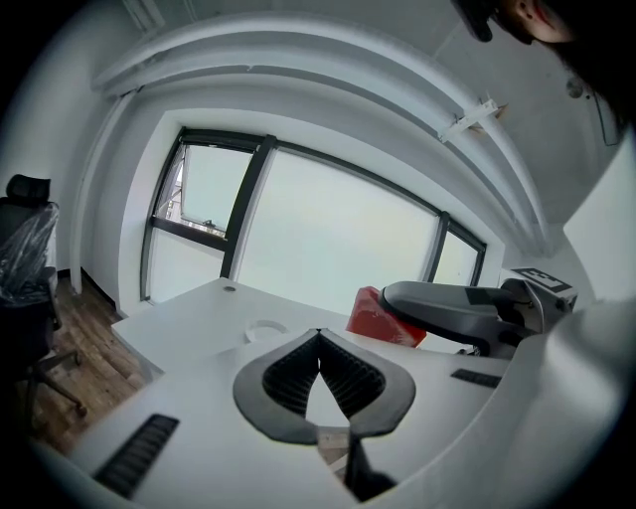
**Not the pixel distance, the real one: how far is point [405, 321] from point [306, 260]? (in cm)**
About 103.6 cm.

**Need depth of the plate @ [263, 329] from the camera. (in cm)**
It's roughly 45.0 cm from the lens.

**Any idea how far the plate @ [263, 329] is from point [436, 279]? (in cm)**
My estimate is 159.6 cm.

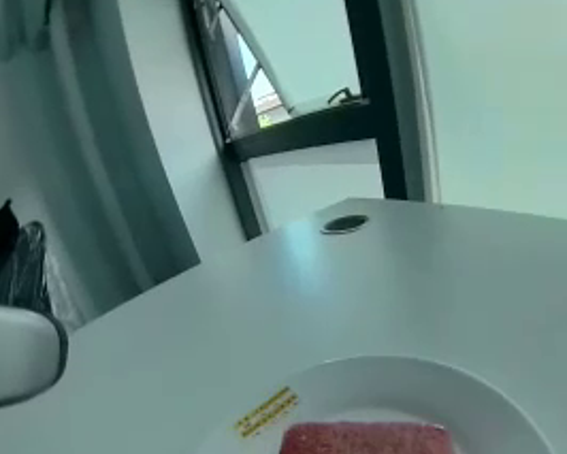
**Not the pixel distance, the real one: how far is the white plate @ [389, 397] from point [248, 412]? (in cm)**
About 7.0 cm.

**Need depth of point [158, 141] from the camera. (in cm)**
It's roughly 134.8 cm from the lens.

**Any idea how far point [227, 139] is from point [158, 141]? (in cm)**
My estimate is 28.5 cm.

